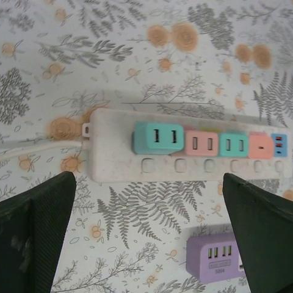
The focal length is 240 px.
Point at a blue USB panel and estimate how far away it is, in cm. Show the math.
Pixel: (279, 143)
Opposite edges: (279, 133), (279, 157)
Size in the image = 157 - 133 = 24 px
Physical size ≈ 3.4 cm
Depth = focal length × physical size / size in the image = 240 × 3.4 / 24 = 34.0 cm
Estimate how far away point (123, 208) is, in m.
0.285
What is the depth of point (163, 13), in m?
0.317
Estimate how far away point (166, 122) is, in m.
0.280
